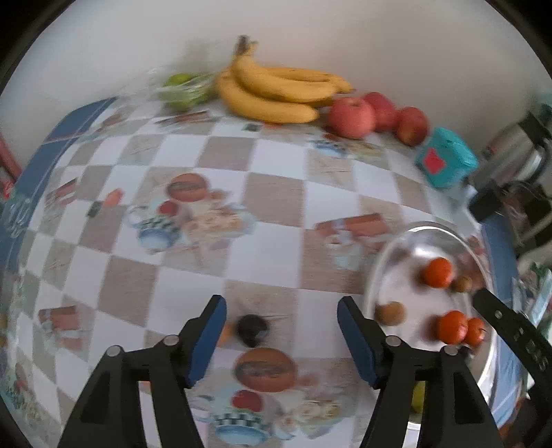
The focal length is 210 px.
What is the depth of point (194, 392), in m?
0.135
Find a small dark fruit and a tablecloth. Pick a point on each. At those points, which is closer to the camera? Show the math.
Small dark fruit: pixel (252, 329), depth ≈ 15.2 cm
Tablecloth: pixel (276, 203), depth ≈ 22.0 cm
Compare the depths: 15.2 < 22.0
Closer to the camera: small dark fruit
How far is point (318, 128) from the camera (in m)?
0.293
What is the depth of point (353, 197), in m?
0.239
